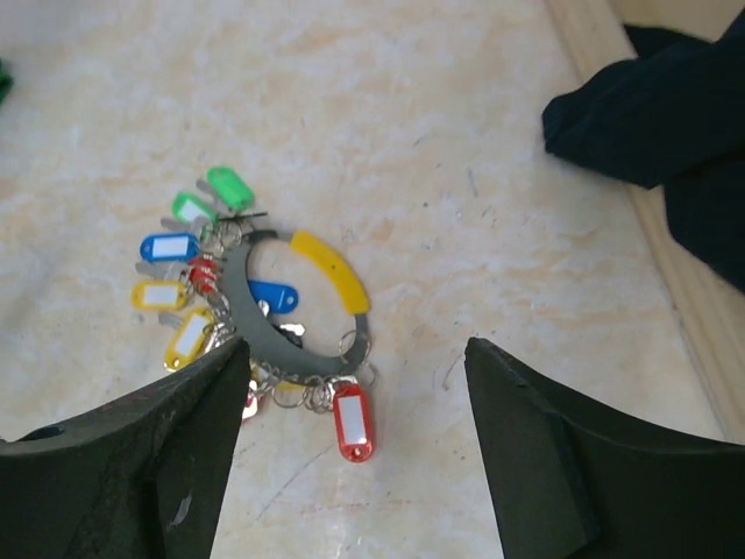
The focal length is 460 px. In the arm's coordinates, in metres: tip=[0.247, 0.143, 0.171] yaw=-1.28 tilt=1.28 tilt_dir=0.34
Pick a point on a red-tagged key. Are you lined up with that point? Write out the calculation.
Red-tagged key: at (350, 398)
Spot straight below the gripper: (401, 411)
Offset right in the image ~ -0.031 m
Offset up in the image ~ 0.006 m
Image right, in the arm's axes = (cos(yaw), sin(yaw)) = (cos(-1.28), sin(-1.28)) = (0.287, -0.958)
Image up, in the arm's axes = (-sin(yaw), cos(yaw)) = (0.958, 0.287)
Move = offset right * image right + offset up * image up = -0.031 * (0.287, -0.958) + 0.006 * (0.958, 0.287) = (-0.003, 0.031) m
Goal = tip + move = (0.247, 0.143) + (-0.003, 0.031) = (0.244, 0.174) m
Distance to move = sqrt((-0.003)**2 + 0.031**2) = 0.031 m
Lined up (within 0.02 m)? 0.031 >= 0.02, so no
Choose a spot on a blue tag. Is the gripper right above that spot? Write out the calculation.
Blue tag: at (283, 299)
Spot straight below the gripper: (401, 411)
Offset right in the image ~ -0.082 m
Offset up in the image ~ 0.078 m
Image right, in the arm's axes = (cos(yaw), sin(yaw)) = (cos(-1.28), sin(-1.28)) = (0.287, -0.958)
Image up, in the arm's axes = (-sin(yaw), cos(yaw)) = (0.958, 0.287)
Move = offset right * image right + offset up * image up = -0.082 * (0.287, -0.958) + 0.078 * (0.958, 0.287) = (0.051, 0.101) m
Goal = tip + move = (0.247, 0.143) + (0.051, 0.101) = (0.298, 0.244) m
Distance to move = sqrt(0.051**2 + 0.101**2) = 0.113 m
Lined up (within 0.02 m)? 0.113 >= 0.02, so no
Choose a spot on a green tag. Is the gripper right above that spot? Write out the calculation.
Green tag: at (224, 179)
Spot straight below the gripper: (401, 411)
Offset right in the image ~ -0.138 m
Offset up in the image ~ 0.181 m
Image right, in the arm's axes = (cos(yaw), sin(yaw)) = (cos(-1.28), sin(-1.28)) = (0.287, -0.958)
Image up, in the arm's axes = (-sin(yaw), cos(yaw)) = (0.958, 0.287)
Move = offset right * image right + offset up * image up = -0.138 * (0.287, -0.958) + 0.181 * (0.958, 0.287) = (0.134, 0.184) m
Goal = tip + move = (0.247, 0.143) + (0.134, 0.184) = (0.381, 0.327) m
Distance to move = sqrt(0.134**2 + 0.184**2) = 0.228 m
Lined up (within 0.02 m)? 0.228 >= 0.02, so no
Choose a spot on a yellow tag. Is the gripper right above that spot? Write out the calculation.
Yellow tag: at (151, 296)
Spot straight below the gripper: (401, 411)
Offset right in the image ~ -0.188 m
Offset up in the image ~ 0.087 m
Image right, in the arm's axes = (cos(yaw), sin(yaw)) = (cos(-1.28), sin(-1.28)) = (0.287, -0.958)
Image up, in the arm's axes = (-sin(yaw), cos(yaw)) = (0.958, 0.287)
Move = offset right * image right + offset up * image up = -0.188 * (0.287, -0.958) + 0.087 * (0.958, 0.287) = (0.029, 0.205) m
Goal = tip + move = (0.247, 0.143) + (0.029, 0.205) = (0.276, 0.348) m
Distance to move = sqrt(0.029**2 + 0.205**2) = 0.207 m
Lined up (within 0.02 m)? 0.207 >= 0.02, so no
